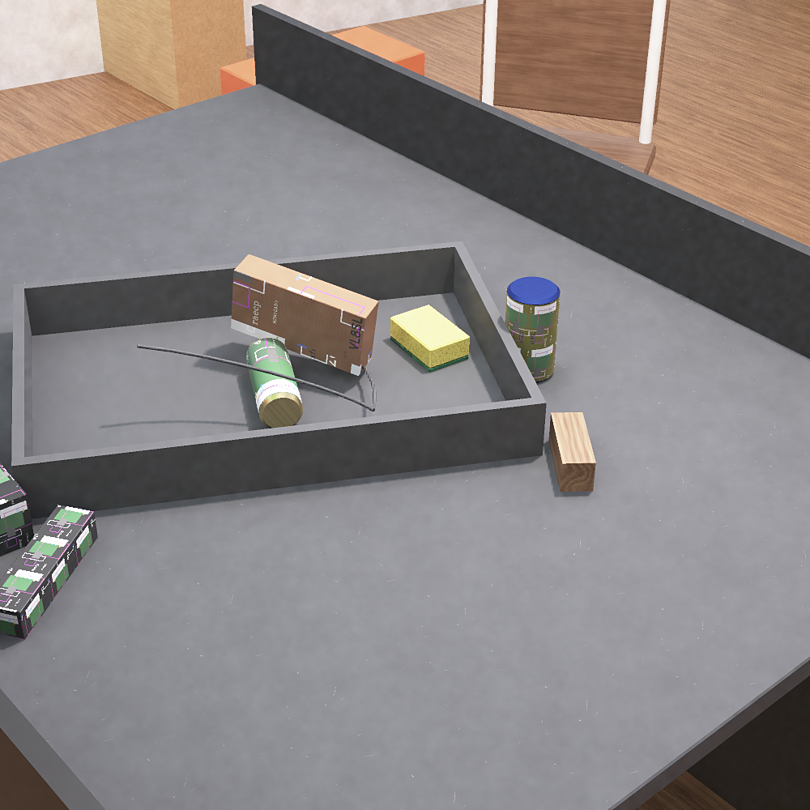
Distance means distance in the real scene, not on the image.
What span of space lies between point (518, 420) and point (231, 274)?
48.2 centimetres

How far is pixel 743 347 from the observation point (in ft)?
6.298

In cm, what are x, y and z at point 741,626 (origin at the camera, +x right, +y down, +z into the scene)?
(34.2, 22.5, 148.0)

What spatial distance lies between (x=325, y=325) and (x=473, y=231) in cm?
46.6

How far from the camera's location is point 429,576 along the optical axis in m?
1.540

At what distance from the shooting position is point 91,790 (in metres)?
1.299

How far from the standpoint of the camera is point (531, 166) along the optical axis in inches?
85.42

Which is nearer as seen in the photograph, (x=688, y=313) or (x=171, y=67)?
(x=688, y=313)

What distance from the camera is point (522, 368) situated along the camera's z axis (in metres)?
1.736

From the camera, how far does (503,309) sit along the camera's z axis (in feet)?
6.547

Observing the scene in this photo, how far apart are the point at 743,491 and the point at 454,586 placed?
0.374 m

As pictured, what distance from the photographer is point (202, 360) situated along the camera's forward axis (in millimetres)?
1878

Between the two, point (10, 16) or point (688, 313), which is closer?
point (688, 313)

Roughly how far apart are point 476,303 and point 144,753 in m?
0.795

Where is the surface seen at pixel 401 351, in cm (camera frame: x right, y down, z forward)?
(-0.5, -6.9, 189.8)

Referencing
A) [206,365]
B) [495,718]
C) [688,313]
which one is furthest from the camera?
[688,313]

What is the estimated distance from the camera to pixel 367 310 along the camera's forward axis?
5.813 ft
